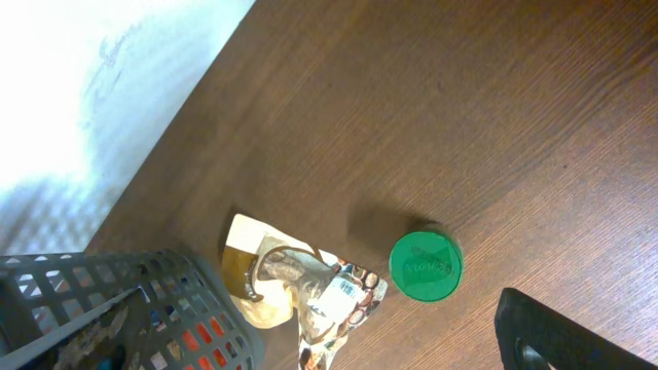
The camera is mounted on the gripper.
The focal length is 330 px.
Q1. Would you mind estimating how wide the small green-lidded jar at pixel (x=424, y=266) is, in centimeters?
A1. 6.5 cm

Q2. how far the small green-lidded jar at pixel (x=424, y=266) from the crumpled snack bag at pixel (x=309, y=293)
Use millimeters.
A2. 148 mm

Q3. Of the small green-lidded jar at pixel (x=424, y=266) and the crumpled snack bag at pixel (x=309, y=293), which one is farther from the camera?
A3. the crumpled snack bag

